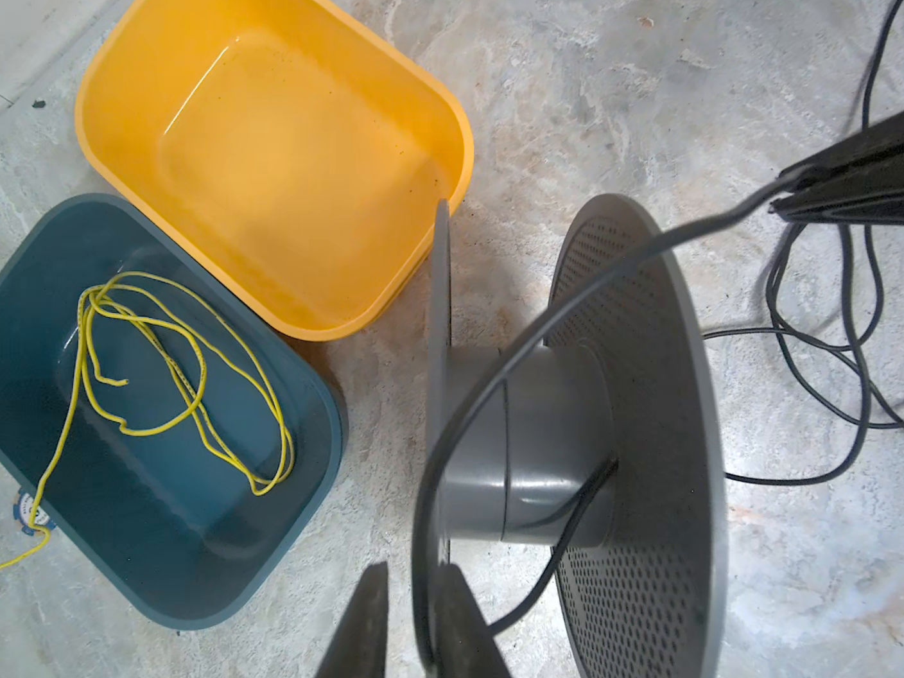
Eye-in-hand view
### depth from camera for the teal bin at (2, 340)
roughly 29.0 cm

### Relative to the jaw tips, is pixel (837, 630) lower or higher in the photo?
lower

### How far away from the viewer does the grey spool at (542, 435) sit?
roughly 15.4 cm

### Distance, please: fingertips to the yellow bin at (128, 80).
roughly 35.1 cm

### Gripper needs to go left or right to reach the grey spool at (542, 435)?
right

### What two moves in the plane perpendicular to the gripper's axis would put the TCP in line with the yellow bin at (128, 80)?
18.8 cm left; 10.3 cm up

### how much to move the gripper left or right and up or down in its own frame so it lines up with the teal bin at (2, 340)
27.1 cm left; 4.3 cm down

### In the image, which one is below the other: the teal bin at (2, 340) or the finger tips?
the finger tips

